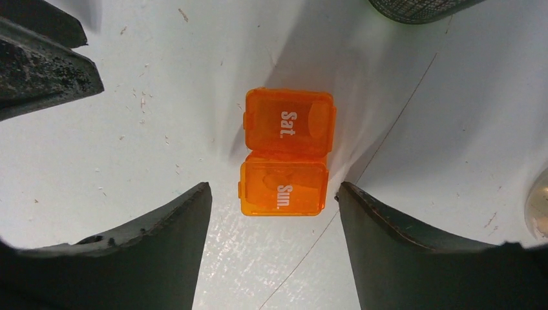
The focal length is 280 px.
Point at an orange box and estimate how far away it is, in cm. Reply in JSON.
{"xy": [288, 115], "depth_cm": 12.0}
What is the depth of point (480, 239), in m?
0.143
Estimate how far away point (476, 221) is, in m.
0.141
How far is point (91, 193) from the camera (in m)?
0.192
